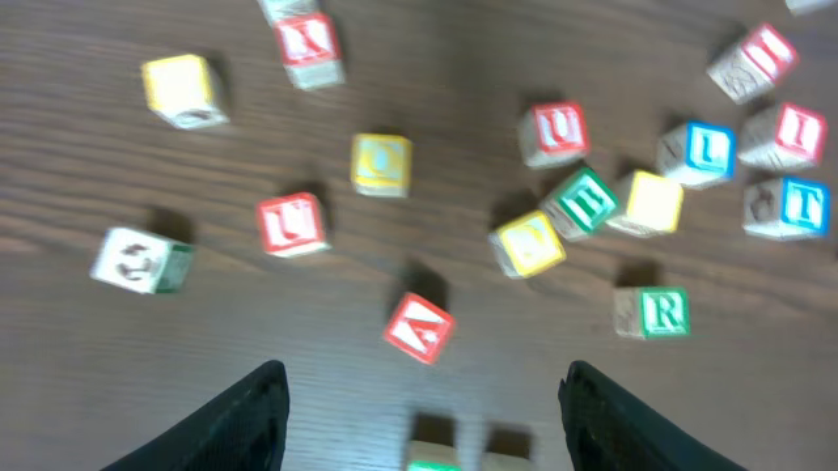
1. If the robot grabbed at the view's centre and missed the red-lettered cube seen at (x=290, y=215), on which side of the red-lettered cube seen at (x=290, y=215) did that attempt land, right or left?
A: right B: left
A
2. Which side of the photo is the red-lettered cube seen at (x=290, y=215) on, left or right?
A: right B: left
B
